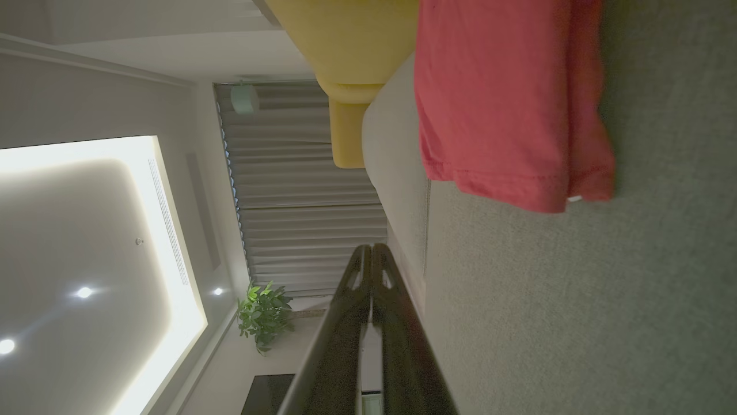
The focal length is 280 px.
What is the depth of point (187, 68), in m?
2.36
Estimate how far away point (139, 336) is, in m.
2.62
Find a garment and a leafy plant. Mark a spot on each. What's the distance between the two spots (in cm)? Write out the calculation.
Garment: at (510, 71), depth ≈ 12.7 cm
Leafy plant: at (265, 309), depth ≈ 338.8 cm
Gap across the image ≈ 165.8 cm
Depth gap = 338.8 − 12.7 = 326.1 cm
Distance = √(gap across the image² + depth gap²) = √(165.8² + 326.1²) = 365.8 cm
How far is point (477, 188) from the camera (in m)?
0.18
